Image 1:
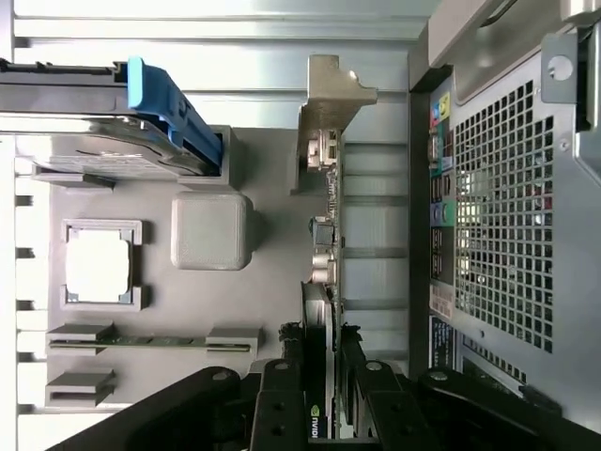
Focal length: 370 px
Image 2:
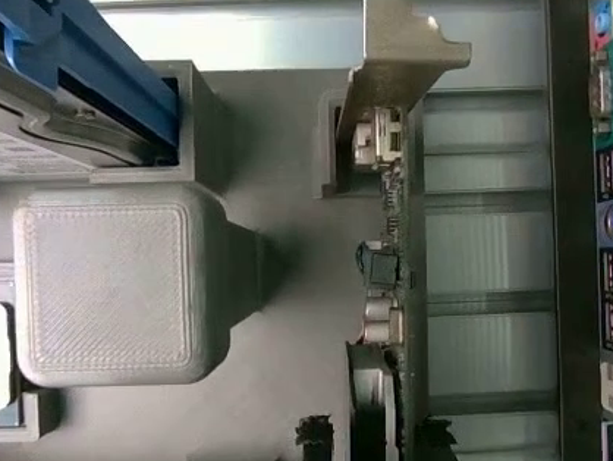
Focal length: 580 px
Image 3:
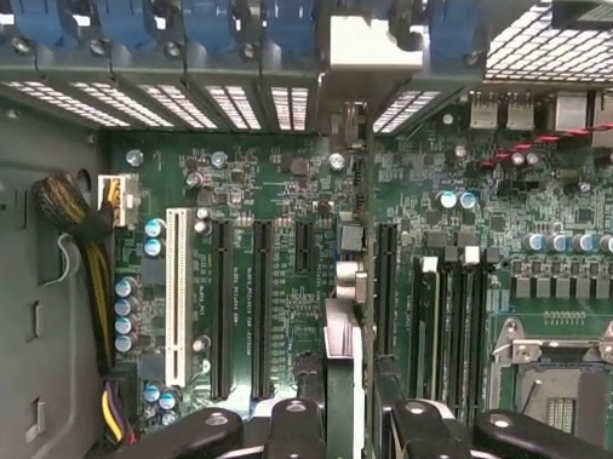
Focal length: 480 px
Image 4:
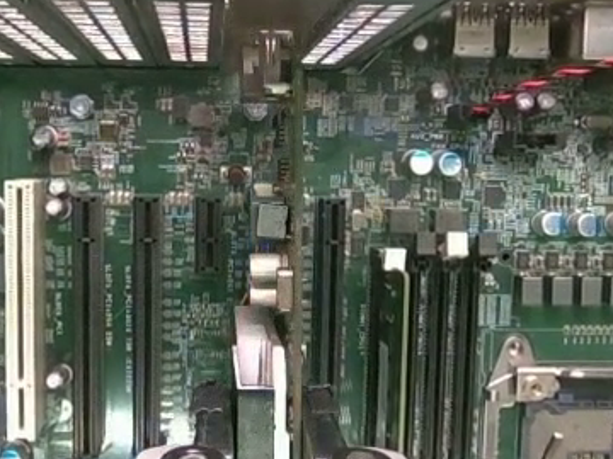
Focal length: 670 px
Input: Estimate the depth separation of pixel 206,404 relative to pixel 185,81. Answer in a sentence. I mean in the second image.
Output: The gap is 1.3 in.
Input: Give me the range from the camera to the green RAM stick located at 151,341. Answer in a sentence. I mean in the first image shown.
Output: It's about 10.2 in away.
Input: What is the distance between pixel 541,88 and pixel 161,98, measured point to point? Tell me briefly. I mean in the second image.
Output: Just about 5.7 in.
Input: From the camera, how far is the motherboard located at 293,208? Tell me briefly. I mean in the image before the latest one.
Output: About 9.4 in from the camera.
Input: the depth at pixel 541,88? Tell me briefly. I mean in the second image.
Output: 8.8 in, roughly.
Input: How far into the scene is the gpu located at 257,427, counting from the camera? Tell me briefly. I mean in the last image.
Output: Roughly 5.4 in.
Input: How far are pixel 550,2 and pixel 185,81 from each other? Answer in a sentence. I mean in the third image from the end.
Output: It comes to 5.3 in.
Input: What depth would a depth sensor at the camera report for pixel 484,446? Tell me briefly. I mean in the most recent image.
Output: Somewhere near 9.8 in.
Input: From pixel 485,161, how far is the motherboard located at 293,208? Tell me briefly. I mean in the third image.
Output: Somewhere around 3.9 in.
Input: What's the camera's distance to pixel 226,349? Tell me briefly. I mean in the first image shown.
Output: About 9.8 in from the camera.
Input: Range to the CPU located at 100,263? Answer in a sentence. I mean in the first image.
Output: I'd say 10.1 in.
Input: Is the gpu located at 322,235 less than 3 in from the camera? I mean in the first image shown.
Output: Nope.
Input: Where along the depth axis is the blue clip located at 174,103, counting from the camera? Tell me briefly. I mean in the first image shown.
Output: Maybe 5.3 in.
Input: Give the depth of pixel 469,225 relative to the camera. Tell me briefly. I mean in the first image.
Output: Close to 8.3 in.
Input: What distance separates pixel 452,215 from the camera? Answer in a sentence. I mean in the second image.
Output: I'd say 8.8 in.
